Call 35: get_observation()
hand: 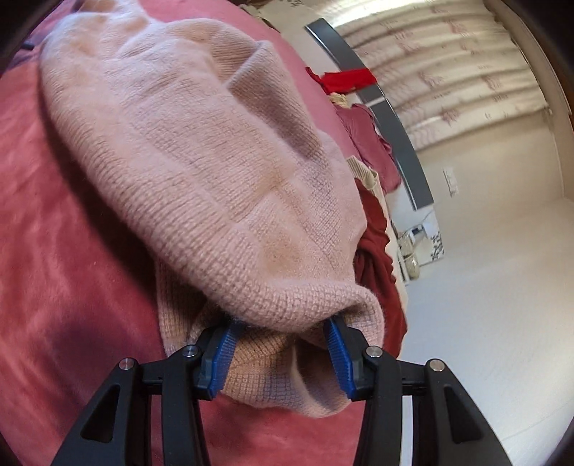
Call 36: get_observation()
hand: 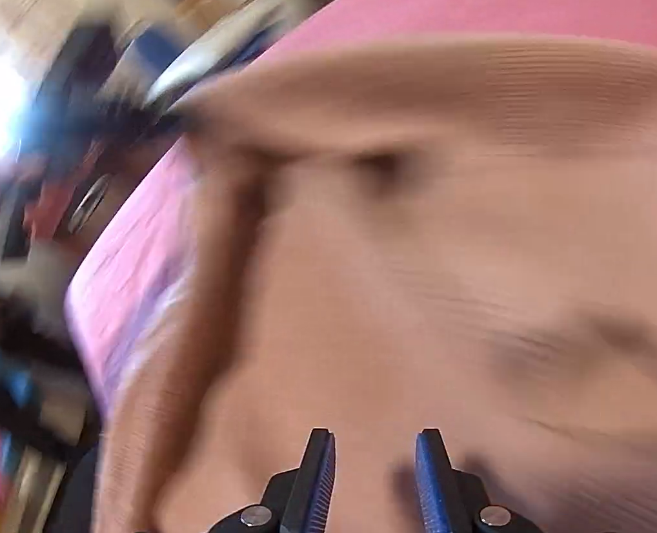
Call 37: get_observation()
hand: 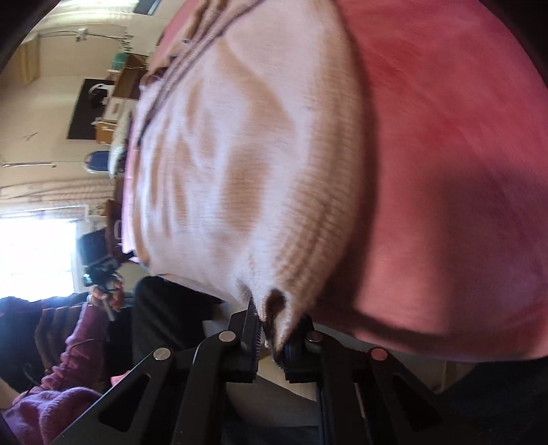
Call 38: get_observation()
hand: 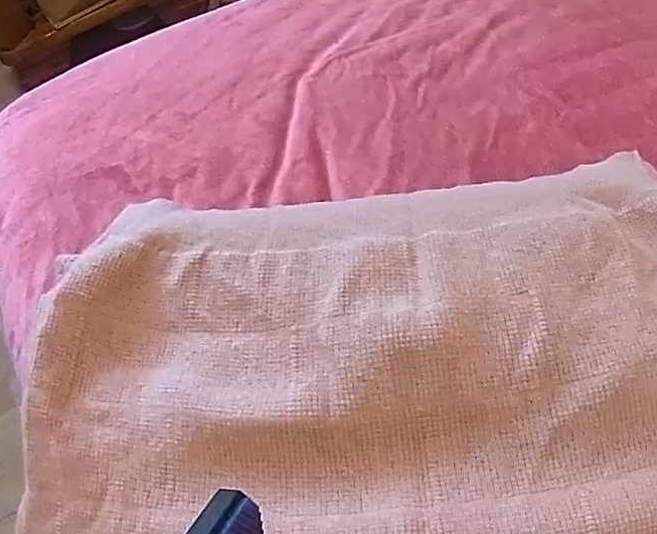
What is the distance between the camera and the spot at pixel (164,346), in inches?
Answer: 15.5 in.
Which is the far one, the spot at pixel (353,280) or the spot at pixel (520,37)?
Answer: The spot at pixel (520,37).
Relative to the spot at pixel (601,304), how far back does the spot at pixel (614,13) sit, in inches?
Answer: 9.0 in.
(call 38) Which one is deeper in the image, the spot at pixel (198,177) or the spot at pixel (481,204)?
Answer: The spot at pixel (198,177).
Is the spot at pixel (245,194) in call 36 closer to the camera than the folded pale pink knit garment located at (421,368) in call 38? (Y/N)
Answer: Y.
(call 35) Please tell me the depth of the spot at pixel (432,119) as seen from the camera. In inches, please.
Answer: 49.4 in.
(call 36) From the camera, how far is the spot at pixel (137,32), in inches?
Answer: 45.2 in.
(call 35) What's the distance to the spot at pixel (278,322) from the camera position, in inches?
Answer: 3.3 in.
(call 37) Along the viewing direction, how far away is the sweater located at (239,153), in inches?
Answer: 5.4 in.
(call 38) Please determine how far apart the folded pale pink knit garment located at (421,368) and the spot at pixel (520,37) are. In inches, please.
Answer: 14.9 in.
